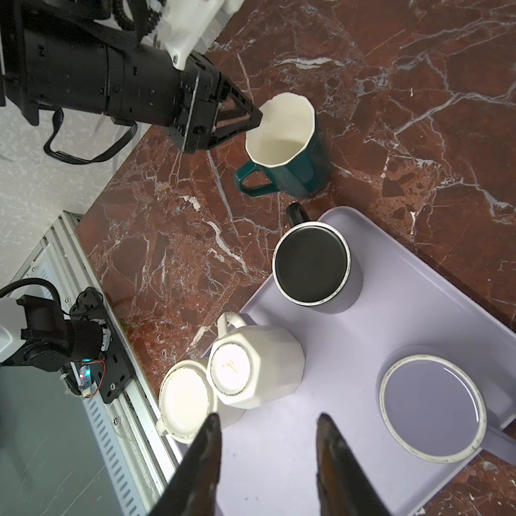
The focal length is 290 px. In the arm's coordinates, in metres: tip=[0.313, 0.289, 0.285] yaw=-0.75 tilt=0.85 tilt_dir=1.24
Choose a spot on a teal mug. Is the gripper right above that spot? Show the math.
Teal mug: pixel (290, 178)
Going straight down, the gripper lands at: (365, 375)
Offset right in the image ~ -0.058 m
Offset up in the image ~ 0.206 m
Image right, in the arm's axes = (cos(yaw), sin(yaw)) = (cos(-0.75), sin(-0.75)) = (0.732, -0.682)
Image up, in the arm's axes = (-sin(yaw), cos(yaw)) = (0.682, 0.732)
Move = offset right * image right + offset up * image up = -0.058 * (0.732, -0.682) + 0.206 * (0.682, 0.732) = (0.098, 0.190) m
Target = tip + move = (0.313, 0.289) + (0.098, 0.190) = (0.411, 0.479) m
Length of the move = sqrt(0.098**2 + 0.190**2) = 0.214 m
Lined up (within 0.02 m)? 0.214 >= 0.02, so no
